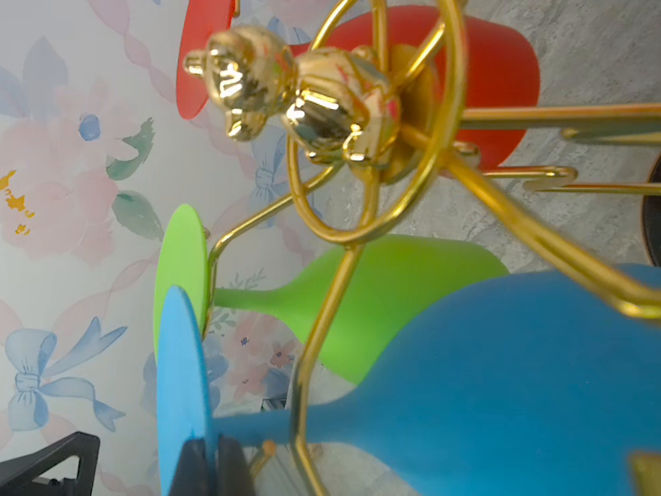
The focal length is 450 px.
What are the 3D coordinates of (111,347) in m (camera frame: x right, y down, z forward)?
(-0.301, 0.130, 0.580)

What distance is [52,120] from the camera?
461mm

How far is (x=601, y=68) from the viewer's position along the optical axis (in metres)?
0.38

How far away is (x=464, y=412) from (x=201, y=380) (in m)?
0.08

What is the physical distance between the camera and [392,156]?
4.54 inches

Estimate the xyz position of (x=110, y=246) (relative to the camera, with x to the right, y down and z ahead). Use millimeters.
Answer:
(-286, 1, 540)

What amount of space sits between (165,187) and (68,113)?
15.0 centimetres

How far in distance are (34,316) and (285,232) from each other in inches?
14.32

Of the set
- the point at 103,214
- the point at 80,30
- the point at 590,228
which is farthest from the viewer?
the point at 103,214

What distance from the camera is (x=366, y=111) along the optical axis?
0.11 meters

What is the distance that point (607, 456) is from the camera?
13.7 cm

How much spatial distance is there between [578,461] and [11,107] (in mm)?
549

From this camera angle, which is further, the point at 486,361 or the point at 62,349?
the point at 62,349

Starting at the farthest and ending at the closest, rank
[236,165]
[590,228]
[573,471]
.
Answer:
1. [236,165]
2. [590,228]
3. [573,471]

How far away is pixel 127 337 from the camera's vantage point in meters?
0.59

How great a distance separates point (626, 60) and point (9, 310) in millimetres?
633

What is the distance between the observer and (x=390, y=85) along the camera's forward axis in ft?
0.37

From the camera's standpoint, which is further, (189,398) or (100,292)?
(100,292)

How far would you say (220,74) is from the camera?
95mm

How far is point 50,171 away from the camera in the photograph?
1.553 feet

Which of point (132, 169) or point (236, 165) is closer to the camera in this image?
point (132, 169)

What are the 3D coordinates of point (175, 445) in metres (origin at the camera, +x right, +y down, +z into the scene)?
(-0.040, 0.047, 0.113)
